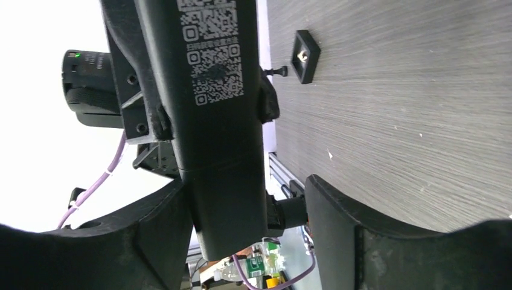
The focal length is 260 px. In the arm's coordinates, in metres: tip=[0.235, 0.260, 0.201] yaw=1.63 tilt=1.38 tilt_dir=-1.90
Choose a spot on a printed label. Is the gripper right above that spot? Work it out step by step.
Printed label: pixel (208, 19)
Where the gripper would land: (509, 145)
Offset right in the image ≈ 0.026 m (measured parallel to the ground, though from here the point appears left of the landing spot)
Offset up in the image ≈ 0.083 m
Image right, in the arm's axes = (cos(yaw), sin(yaw)) = (cos(1.63), sin(1.63)) = (-0.059, 0.998)
Image up, in the arm's axes = (-sin(yaw), cos(yaw)) = (-0.998, -0.059)
Move = offset right · image right + offset up · image up = 0.026 · (-0.059, 0.998) + 0.083 · (-0.998, -0.059) = (-0.084, 0.021) m
Goal = tip + move = (0.235, 0.260) + (-0.084, 0.021) = (0.151, 0.281) m
Distance to move = √((-0.084)² + 0.021²) = 0.087 m
Lined up (within 0.02 m)? 0.087 ≥ 0.02, so no
